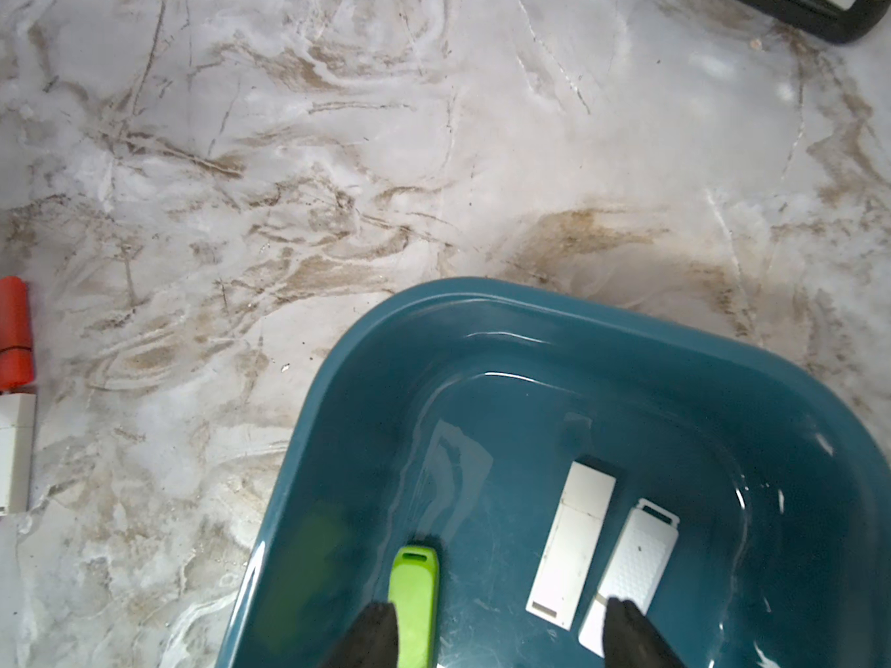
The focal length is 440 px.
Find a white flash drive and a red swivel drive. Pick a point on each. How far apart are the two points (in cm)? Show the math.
White flash drive: at (649, 534), depth ≈ 16.4 cm
Red swivel drive: at (6, 313), depth ≈ 22.7 cm
Gap across the image ≈ 32.2 cm
Depth gap = 22.7 - 16.4 = 6.3 cm
Distance = √(gap across the image² + depth gap²) = √(32.2² + 6.3²) = 32.8 cm
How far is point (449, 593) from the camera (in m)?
0.178
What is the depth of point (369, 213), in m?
0.212
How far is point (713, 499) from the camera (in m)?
0.167
